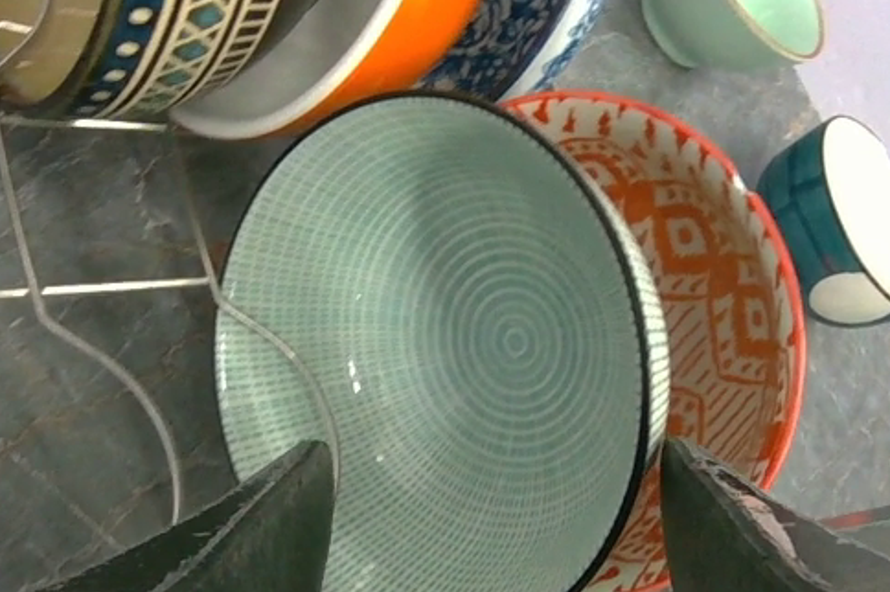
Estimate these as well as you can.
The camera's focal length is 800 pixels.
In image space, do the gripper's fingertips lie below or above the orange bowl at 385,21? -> Below.
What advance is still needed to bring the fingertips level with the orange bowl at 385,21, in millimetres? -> Approx. 67 millimetres.
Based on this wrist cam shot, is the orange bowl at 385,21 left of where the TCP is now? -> yes
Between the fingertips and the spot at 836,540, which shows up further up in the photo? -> The fingertips.
